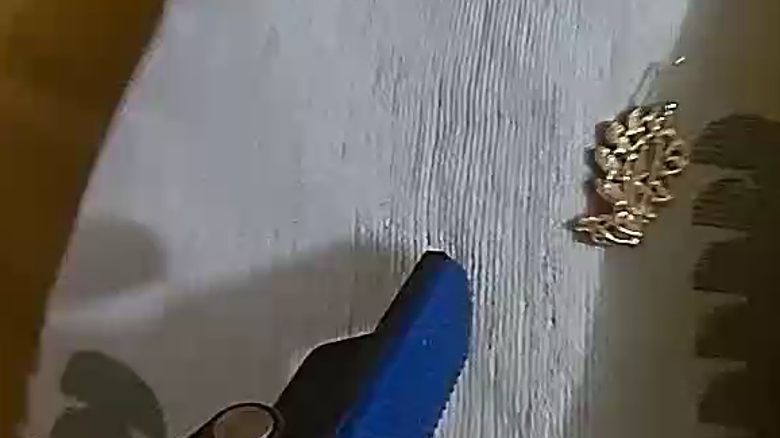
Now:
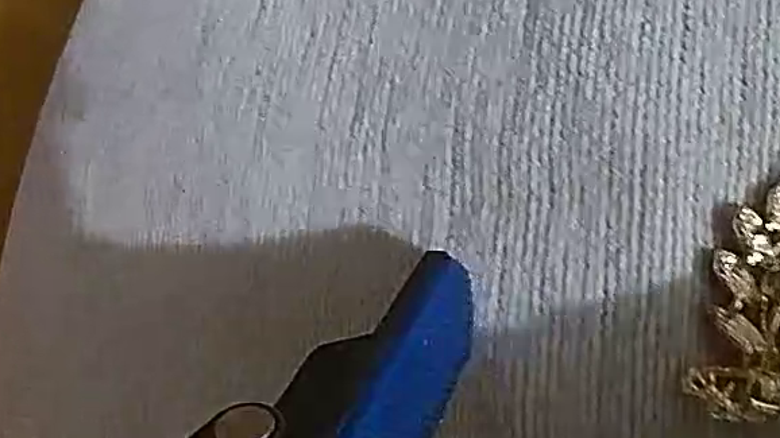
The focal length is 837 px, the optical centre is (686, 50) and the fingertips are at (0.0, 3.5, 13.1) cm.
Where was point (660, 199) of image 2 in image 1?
[563, 119]
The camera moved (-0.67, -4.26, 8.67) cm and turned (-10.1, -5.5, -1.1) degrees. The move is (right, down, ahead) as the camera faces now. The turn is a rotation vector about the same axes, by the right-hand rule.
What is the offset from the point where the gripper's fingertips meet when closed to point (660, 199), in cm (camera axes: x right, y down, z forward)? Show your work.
Match in image 1: (563, 119)
Lens distortion: small
Without the rotation = (563, 119) rotated by (10.1, 5.5, 1.1) degrees = (644, -31)
Disparity in y = -31 − 199 = -230 px
Pixels from centre = -31 − 50 = -81 px
Depth = (focal length × move down − pixels from centre × move ahead) / disparity = (837 × (-4.26) − (-81) × 8.67) / (-230) = (-3565.62 − (-702.27)) / (-230) = -2863.35 / (-230) = 12.4 cm
Right of the camera = (x − centre x) × depth / focal length = (660 − 686) × 12.4 / 837 = -0.4 cm
Down from the camera = (y − centre y) × depth / focal length = (199 − 50) × 12.4 / 837 = 2.2 cm
Offset = (right, down, depth) − fingertips = (-0.4, 2.2, 12.4) − (0.0, 3.5, 13.1) = (-0.4, -1.3, -0.7) cm
Is that point where the fingertips would close? maybe
